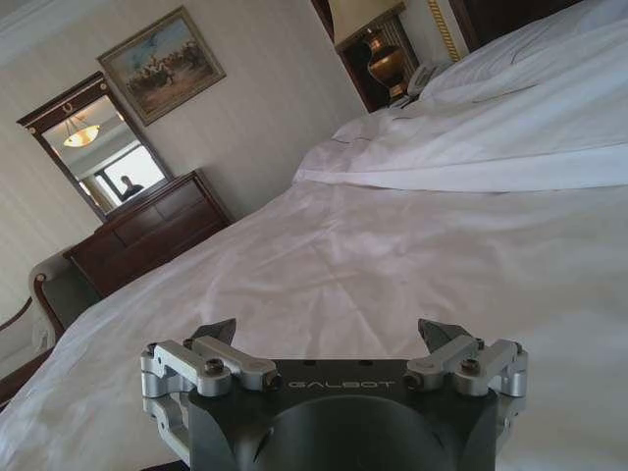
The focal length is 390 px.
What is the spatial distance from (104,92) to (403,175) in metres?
3.109

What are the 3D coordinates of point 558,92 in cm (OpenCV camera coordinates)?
(30.9, -18.2, 47.2)

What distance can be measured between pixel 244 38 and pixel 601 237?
339.4cm

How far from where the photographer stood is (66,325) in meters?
2.745

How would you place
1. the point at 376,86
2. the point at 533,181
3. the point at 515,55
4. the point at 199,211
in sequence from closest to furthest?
the point at 533,181 < the point at 515,55 < the point at 199,211 < the point at 376,86

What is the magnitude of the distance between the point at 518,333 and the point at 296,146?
10.809 feet

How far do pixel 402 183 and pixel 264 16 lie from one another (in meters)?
3.029

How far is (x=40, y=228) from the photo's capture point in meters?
3.210

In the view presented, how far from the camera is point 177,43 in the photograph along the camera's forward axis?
10.137ft

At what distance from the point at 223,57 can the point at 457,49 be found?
2024mm

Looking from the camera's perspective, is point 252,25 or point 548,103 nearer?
point 548,103

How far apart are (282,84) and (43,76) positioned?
187.2cm

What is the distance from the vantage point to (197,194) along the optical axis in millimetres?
2940

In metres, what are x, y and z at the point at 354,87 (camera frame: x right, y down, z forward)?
(0.402, -1.356, 3.429)

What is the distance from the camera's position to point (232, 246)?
3.550 ft

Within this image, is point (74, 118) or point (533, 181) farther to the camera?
point (74, 118)

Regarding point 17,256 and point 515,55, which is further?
point 17,256

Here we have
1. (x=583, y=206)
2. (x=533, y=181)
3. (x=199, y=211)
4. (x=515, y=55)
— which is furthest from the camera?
(x=199, y=211)

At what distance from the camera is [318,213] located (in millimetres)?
936

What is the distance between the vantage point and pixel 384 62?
2136 millimetres

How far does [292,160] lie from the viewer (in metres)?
3.483

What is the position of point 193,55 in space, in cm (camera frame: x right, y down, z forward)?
(-95.1, -151.0, 313.3)

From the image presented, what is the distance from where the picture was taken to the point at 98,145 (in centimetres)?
312.7
